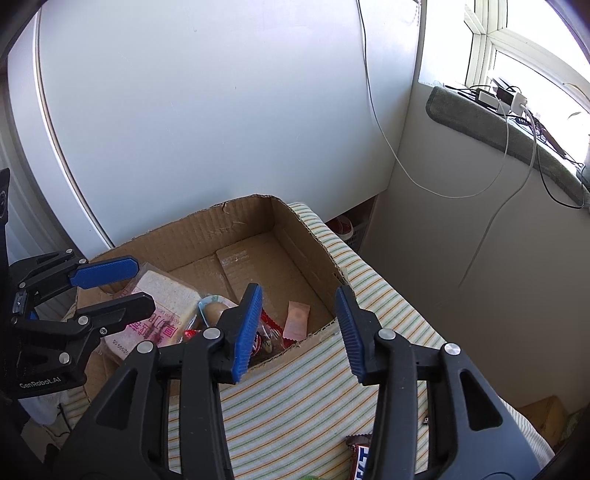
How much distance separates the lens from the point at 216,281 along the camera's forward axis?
0.806 ft

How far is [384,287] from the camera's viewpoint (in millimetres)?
246

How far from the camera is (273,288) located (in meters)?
0.243

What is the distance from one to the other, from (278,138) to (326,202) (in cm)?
20.4

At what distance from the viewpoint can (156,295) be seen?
187mm

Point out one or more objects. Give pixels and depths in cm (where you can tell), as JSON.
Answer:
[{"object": "striped cloth", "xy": [295, 391], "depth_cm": 17.0}, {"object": "hanging cable", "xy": [405, 171]}, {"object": "pink sachet", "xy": [297, 319], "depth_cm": 20.6}, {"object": "bagged bread slice", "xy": [166, 292], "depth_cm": 19.3}, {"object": "wrapped brown egg snack", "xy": [214, 310], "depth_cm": 18.6}, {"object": "open cardboard box", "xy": [310, 240], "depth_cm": 22.2}]

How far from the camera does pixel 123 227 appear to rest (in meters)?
0.223

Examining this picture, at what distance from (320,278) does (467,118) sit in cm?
43.9

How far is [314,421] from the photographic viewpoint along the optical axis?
149mm

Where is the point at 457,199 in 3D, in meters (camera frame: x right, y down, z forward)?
(0.364, -0.075, 0.419)

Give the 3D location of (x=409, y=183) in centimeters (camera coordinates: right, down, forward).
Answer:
(29.0, -12.8, 52.5)

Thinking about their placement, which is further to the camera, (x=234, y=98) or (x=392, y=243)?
(x=392, y=243)

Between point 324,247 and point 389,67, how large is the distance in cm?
38.1

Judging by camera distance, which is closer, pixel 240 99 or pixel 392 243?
pixel 240 99

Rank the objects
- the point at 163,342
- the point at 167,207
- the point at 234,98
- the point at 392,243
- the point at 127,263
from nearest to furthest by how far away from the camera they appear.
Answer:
the point at 127,263 < the point at 163,342 < the point at 234,98 < the point at 167,207 < the point at 392,243

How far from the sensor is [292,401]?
163 millimetres

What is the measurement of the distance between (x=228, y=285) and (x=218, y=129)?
0.182m

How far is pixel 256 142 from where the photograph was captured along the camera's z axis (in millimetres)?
282
